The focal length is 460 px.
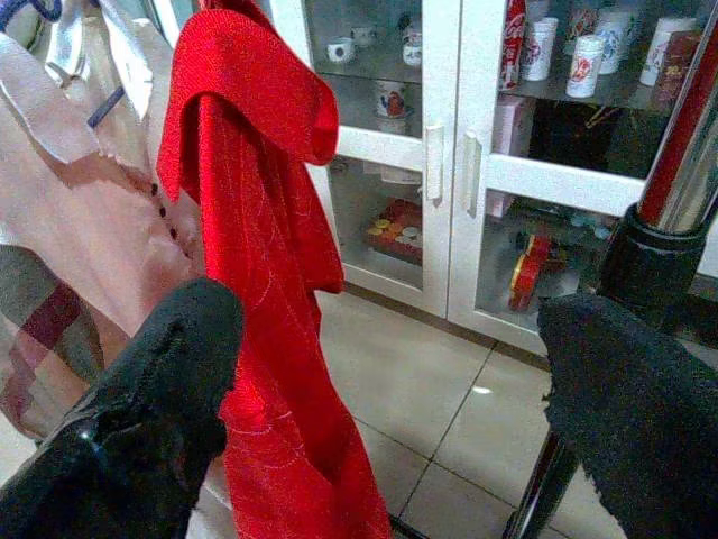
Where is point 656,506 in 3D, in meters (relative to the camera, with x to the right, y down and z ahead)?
(0.047, 0.038, 0.070)

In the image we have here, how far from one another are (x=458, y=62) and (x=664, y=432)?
2.533 ft

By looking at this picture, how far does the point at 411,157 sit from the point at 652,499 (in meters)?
0.900

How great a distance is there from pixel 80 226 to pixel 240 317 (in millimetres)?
293

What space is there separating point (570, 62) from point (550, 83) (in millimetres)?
40

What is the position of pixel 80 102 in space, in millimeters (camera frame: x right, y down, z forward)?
(-209, -122, 346)

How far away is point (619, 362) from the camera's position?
7.8cm

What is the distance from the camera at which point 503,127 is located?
2.481ft

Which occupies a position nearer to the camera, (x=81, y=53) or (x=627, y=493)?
(x=627, y=493)

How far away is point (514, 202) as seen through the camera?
0.845 m

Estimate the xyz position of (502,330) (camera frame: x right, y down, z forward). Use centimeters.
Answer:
(34.4, 15.8, 104.3)

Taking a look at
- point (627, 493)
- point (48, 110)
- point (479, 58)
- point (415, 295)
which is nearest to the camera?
point (627, 493)

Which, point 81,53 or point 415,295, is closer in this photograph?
point 81,53

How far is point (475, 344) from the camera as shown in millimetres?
1057

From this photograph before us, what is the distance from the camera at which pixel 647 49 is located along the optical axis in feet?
2.151

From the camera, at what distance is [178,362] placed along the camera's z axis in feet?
0.237

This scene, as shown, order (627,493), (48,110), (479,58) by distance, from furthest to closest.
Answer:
(479,58) > (48,110) > (627,493)

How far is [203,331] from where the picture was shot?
8.0 cm

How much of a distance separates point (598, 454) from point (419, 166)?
88.7 centimetres

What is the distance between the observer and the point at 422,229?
109.7 cm

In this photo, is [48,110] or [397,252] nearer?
[48,110]

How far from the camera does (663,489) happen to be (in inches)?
2.68

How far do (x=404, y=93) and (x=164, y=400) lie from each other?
92.0cm
